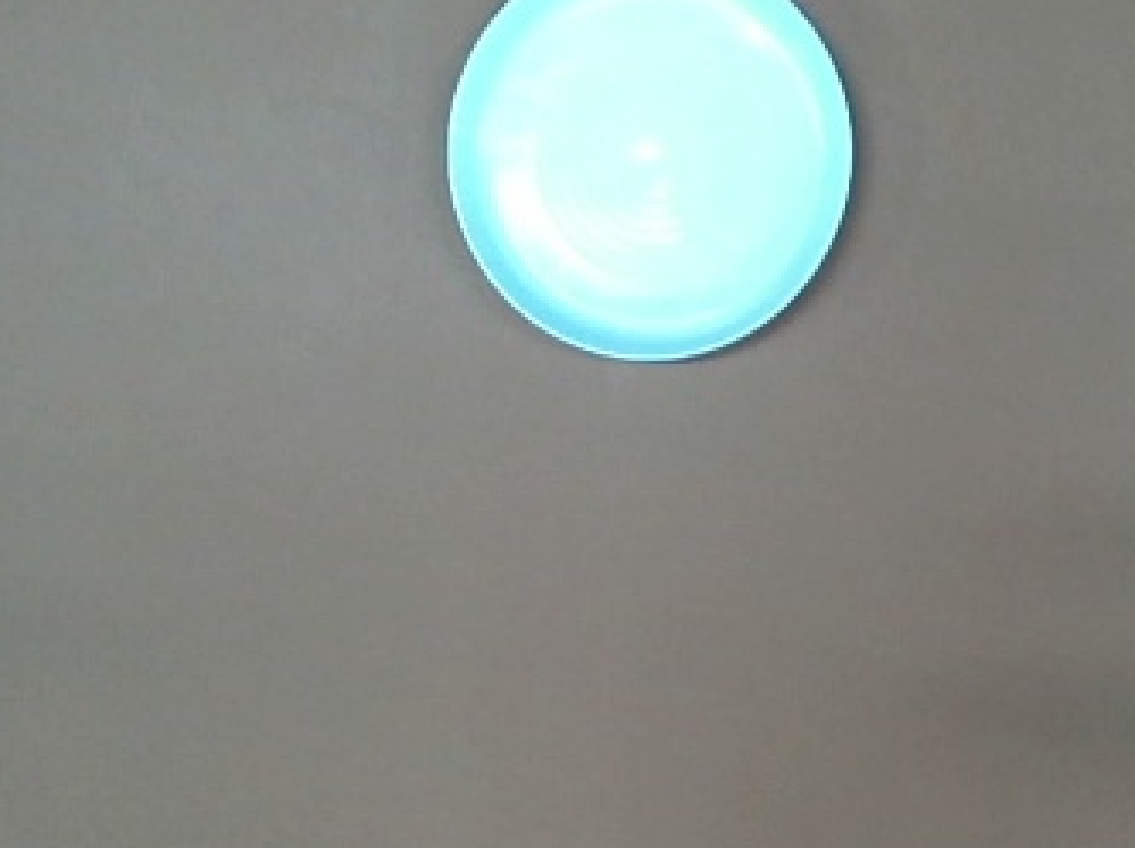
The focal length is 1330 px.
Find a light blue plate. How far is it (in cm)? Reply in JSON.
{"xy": [649, 124], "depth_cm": 61.0}
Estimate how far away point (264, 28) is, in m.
0.62
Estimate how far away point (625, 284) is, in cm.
62.2
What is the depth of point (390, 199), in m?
0.63
